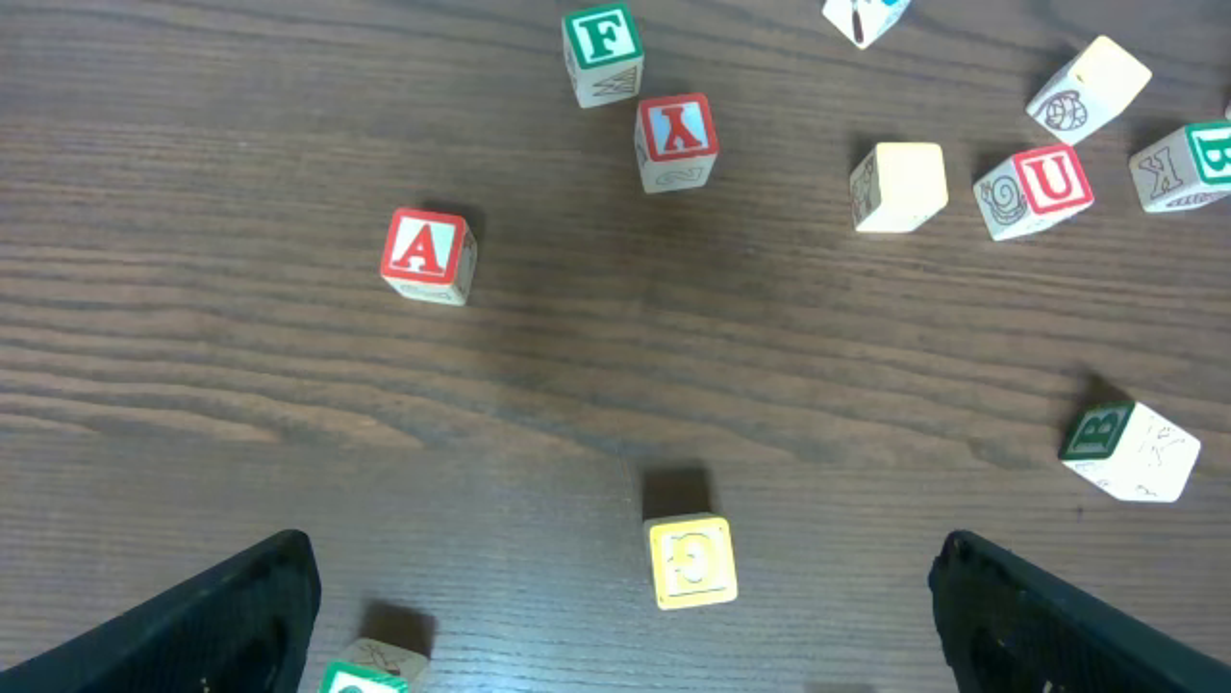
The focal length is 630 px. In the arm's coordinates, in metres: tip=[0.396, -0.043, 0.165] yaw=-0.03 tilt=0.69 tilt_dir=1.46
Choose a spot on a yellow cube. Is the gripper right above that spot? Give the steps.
Yellow cube: at (691, 561)
Spot straight below the gripper: (588, 521)
Offset right in the picture ~ 0.037 m
Offset up in the picture ~ -0.013 m
Picture right, in the arm's axes = (cos(yaw), sin(yaw)) = (cos(-0.03), sin(-0.03)) = (1.000, -0.030)
Picture up, in the arm's axes = (-sin(yaw), cos(yaw)) = (0.030, 1.000)
Move = offset right * picture right + offset up * picture up = 0.037 * (1.000, -0.030) + (-0.013) * (0.030, 1.000) = (0.037, -0.014) m
New position = tip + move = (0.396, -0.043) + (0.037, -0.014) = (0.433, -0.057) m
Length of the move = sqrt(0.037**2 + (-0.014)**2) = 0.040 m
Lined up (within 0.02 m)? 0.040 >= 0.02, so no
